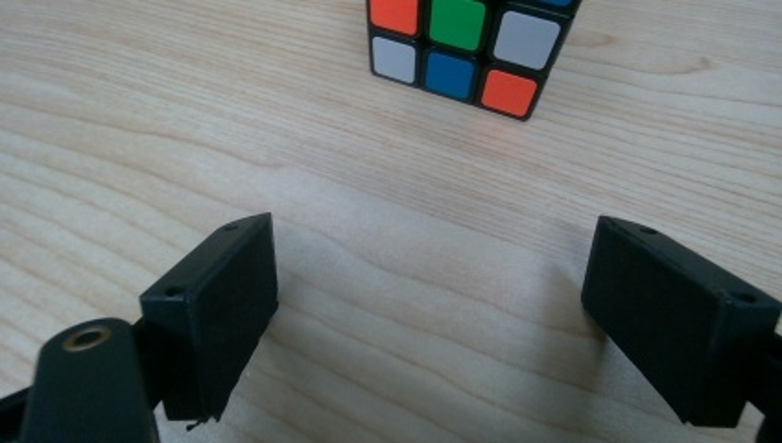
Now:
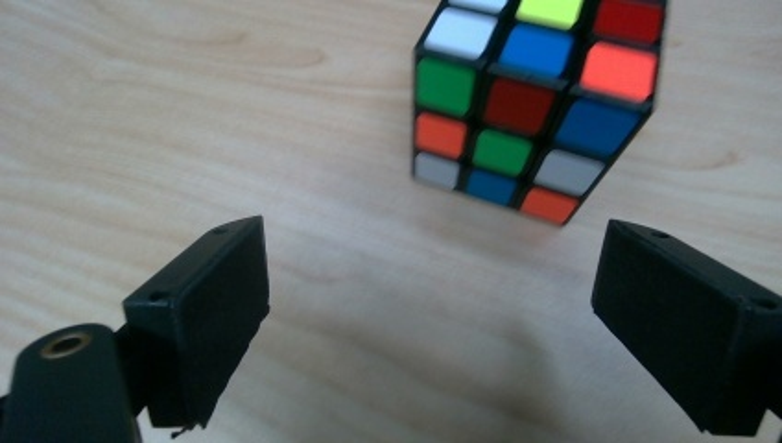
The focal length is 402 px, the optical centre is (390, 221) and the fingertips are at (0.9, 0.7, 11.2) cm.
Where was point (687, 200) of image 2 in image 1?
[656, 101]
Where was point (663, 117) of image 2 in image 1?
[636, 27]
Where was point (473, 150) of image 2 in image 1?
[428, 20]
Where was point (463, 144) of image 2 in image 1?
[418, 14]
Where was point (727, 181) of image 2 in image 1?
[698, 86]
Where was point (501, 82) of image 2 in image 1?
out of view
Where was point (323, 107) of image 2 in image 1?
[283, 9]
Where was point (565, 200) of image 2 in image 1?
[524, 83]
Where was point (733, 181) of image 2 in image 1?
[704, 86]
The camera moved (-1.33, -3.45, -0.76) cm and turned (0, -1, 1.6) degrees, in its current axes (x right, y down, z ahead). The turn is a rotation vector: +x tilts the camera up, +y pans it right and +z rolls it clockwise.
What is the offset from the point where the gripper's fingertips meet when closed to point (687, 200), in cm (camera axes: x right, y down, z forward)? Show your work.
Same point in image 1: (656, 101)
Lens distortion: small
With the camera's turn undone = (656, 101) rotated by (0, 1, -1.6) degrees = (663, 92)
Parallax in y = 92 - 200 = -108 px
Pixels from centre = 92 - 221 = -129 px
Depth = (focal length * move down - pixels from centre * move ahead) / parallax = (402 * (-3.45) - (-129) * (-0.76)) / (-108) = (-1386.9 - 98.04) / (-108) = -1484.94 / (-108) = 13.7 cm
Right of the camera = (x - centre x) * depth / focal length = (687 - 390) * 13.7 / 402 = 10.1 cm
Down from the camera = (y - centre y) * depth / focal length = (200 - 221) * 13.7 / 402 = -0.7 cm
From the fingertips = (right, down, depth) - fingertips = (10.1, -0.7, 13.7) - (0.9, 0.7, 11.2) = (9.2, -1.4, 2.5) cm
Between the fingers? no
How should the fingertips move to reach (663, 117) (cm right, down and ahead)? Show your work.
Same point in image 1: (636, 27)
Lens distortion: small
With the camera's turn undone = (636, 27) rotated by (0, 1, -1.6) degrees = (640, 18)
Parallax in y = 18 - 117 = -99 px
Pixels from centre = 18 - 221 = -203 px
Depth = (focal length * move down - pixels from centre * move ahead) / parallax = (402 * (-3.45) - (-203) * (-0.76)) / (-99) = (-1386.9 - 154.28) / (-99) = -1541.18 / (-99) = 15.6 cm
Right of the camera = (x - centre x) * depth / focal length = (663 - 390) * 15.6 / 402 = 10.6 cm
Down from the camera = (y - centre y) * depth / focal length = (117 - 221) * 15.6 / 402 = -4.0 cm
From the fingertips = (right, down, depth) - fingertips = (10.6, -4.0, 15.6) - (0.9, 0.7, 11.2) = (9.7, -4.7, 4.4) cm
Between the fingers? no
